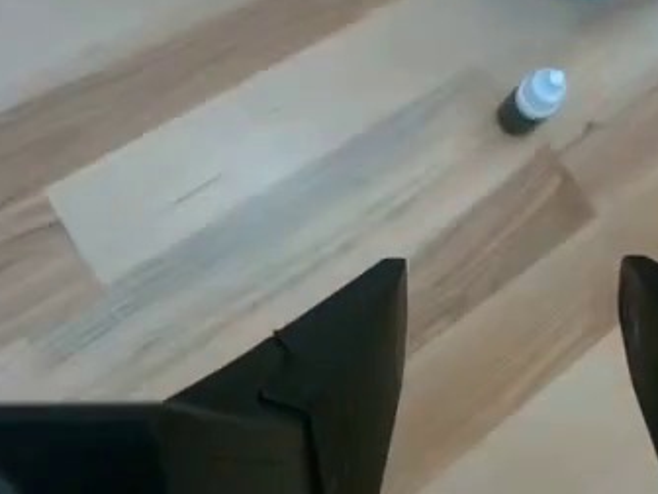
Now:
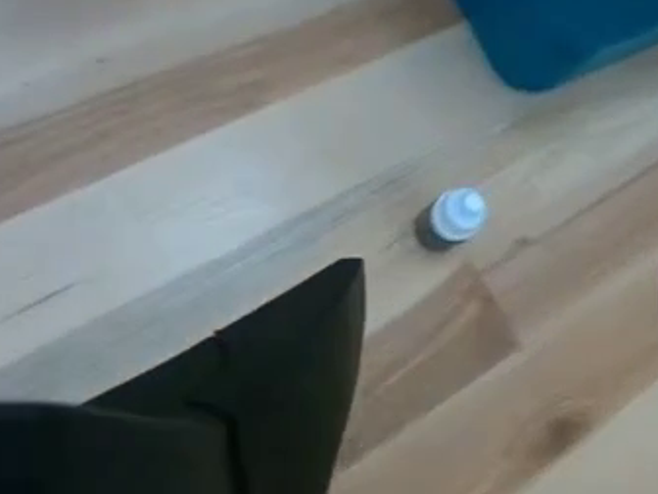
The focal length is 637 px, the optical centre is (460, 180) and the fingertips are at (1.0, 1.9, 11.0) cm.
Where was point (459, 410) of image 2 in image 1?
[548, 270]
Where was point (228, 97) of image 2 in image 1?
[332, 9]
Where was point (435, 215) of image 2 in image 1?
[520, 95]
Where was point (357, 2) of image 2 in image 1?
out of view
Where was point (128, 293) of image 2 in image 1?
[263, 182]
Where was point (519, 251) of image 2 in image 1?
[590, 134]
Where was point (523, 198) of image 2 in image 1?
[590, 87]
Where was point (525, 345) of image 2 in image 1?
[602, 214]
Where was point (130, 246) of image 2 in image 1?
[262, 143]
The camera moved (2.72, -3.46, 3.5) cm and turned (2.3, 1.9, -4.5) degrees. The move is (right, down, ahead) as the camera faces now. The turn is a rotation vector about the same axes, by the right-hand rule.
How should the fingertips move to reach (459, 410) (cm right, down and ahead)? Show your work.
In image 1: (548, 270)
Lens distortion: small
Corrected for the turn = (548, 270) rotated by (-2.3, -1.9, 4.5) degrees = (519, 302)
Disparity in y = 302 - 410 = -108 px
Pixels from centre = 302 - 180 = 122 px
Depth = (focal length * move down - pixels from centre * move ahead) / disparity = (637 * (-3.46) - 122 * 3.5) / (-108) = (-2204.02 - 427) / (-108) = -2631.02 / (-108) = 24.4 cm
Right of the camera = (x - centre x) * depth / focal length = (459 - 460) * 24.4 / 637 = 0.0 cm
Down from the camera = (y - centre y) * depth / focal length = (410 - 180) * 24.4 / 637 = 8.8 cm
From the fingertips = (right, down, depth) - fingertips = (0.0, 8.8, 24.4) - (1.0, 1.9, 11.0) = (-1.0, 6.9, 13.4) cm
Between the fingers? no
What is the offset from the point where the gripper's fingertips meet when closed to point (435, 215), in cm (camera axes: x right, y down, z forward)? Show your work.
In image 1: (520, 95)
Lens distortion: small
Corrected for the turn = (520, 95) rotated by (-2.3, -1.9, 4.5) degrees = (504, 125)
Disparity in y = 125 - 215 = -90 px
Pixels from centre = 125 - 180 = -55 px
Depth = (focal length * move down - pixels from centre * move ahead) / disparity = (637 * (-3.46) - (-55) * 3.5) / (-90) = (-2204.02 - (-192.5)) / (-90) = -2011.52 / (-90) = 22.4 cm
Right of the camera = (x - centre x) * depth / focal length = (435 - 460) * 22.4 / 637 = -0.9 cm
Down from the camera = (y - centre y) * depth / focal length = (215 - 180) * 22.4 / 637 = 1.2 cm
From the fingertips = (right, down, depth) - fingertips = (-0.9, 1.2, 22.4) - (1.0, 1.9, 11.0) = (-1.9, -0.7, 11.4) cm
Between the fingers? no
